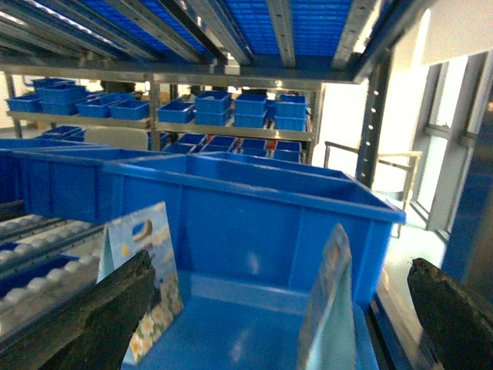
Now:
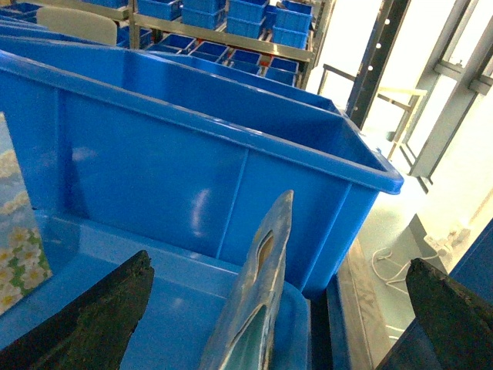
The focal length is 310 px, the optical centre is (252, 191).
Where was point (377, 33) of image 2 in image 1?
[368, 117]
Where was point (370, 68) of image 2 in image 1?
[368, 143]
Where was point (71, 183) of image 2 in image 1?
[183, 247]
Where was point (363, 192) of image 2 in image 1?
[381, 225]
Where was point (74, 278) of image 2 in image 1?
[195, 310]
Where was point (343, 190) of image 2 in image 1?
[368, 226]
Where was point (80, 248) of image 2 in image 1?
[192, 292]
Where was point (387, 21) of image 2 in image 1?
[373, 110]
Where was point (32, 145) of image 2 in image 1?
hidden
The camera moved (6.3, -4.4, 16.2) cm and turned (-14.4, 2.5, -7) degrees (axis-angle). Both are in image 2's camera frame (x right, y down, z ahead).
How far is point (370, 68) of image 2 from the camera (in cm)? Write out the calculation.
In image 1: (368, 143)
Lens distortion: small
With the camera's turn undone = (368, 143) rotated by (14.4, -2.5, 7) degrees = (370, 75)
Shift in y = 75 − 68 = 7 px, too small to triangulate
Depth ≈ 68.4 cm
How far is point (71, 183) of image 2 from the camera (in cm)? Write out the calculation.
In image 1: (183, 247)
Lens distortion: small
With the camera's turn undone = (183, 247) rotated by (14.4, -2.5, 7) degrees = (168, 159)
Shift in x = 168 − 71 = 97 px
Pixels from centre = 168 − 252 = -84 px
Depth = (focal length × move right − pixels from centre × move ahead) / shift = (310 × 6.3 − (-84) × 16.2) / 97 = (1953 − (-1360.8)) / 97 = 3313.8 / 97 = 34.2 cm
